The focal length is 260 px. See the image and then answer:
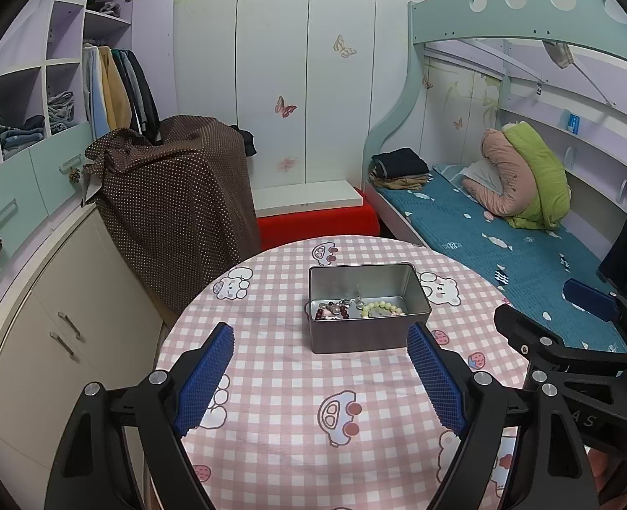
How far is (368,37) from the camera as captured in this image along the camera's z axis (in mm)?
1110

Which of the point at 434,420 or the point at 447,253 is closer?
the point at 434,420

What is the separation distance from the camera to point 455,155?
1.650 meters

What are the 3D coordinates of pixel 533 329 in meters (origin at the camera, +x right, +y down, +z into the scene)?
(0.115, 0.039, 0.095)

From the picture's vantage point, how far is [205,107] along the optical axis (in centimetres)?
121.6

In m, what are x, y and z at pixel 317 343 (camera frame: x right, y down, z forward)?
(0.004, 0.107, 0.302)

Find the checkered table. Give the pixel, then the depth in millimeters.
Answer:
(304, 400), 264 millimeters

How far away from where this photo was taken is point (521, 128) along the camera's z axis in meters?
1.024

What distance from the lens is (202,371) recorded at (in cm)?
8.1

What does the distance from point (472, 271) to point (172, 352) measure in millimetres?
528

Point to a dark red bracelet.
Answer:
(334, 310)

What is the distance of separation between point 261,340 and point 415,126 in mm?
1694

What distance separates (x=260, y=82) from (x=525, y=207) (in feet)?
5.345

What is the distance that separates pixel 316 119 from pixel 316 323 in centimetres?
142.5

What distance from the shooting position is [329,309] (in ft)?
1.213

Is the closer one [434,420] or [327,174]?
[434,420]

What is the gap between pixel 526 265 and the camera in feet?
2.822

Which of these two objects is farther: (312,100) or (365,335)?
(312,100)

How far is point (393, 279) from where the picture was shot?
0.364 meters
